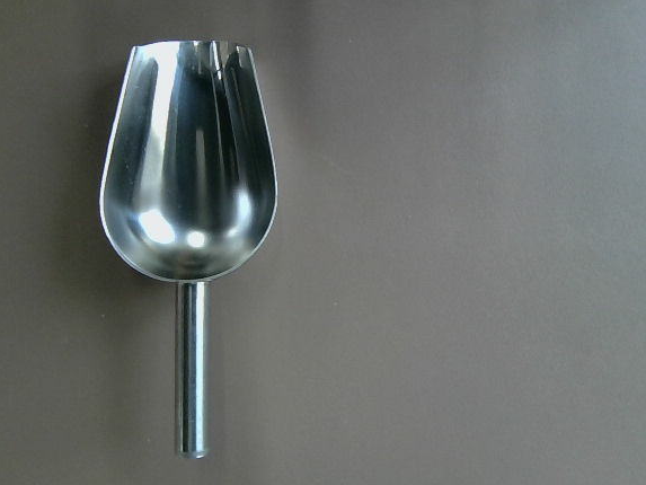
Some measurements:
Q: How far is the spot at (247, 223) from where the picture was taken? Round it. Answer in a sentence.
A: The spot at (247, 223) has a depth from the camera of 11 in.
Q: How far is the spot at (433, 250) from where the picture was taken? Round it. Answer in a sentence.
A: The spot at (433, 250) has a depth from the camera of 13 in.
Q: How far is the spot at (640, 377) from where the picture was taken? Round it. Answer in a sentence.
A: The spot at (640, 377) has a depth from the camera of 13 in.
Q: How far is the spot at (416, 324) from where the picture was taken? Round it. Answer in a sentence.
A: The spot at (416, 324) has a depth from the camera of 13 in.
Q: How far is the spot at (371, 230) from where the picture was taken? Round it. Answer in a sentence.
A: The spot at (371, 230) has a depth from the camera of 13 in.
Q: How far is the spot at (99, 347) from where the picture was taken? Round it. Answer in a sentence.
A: The spot at (99, 347) has a depth from the camera of 13 in.
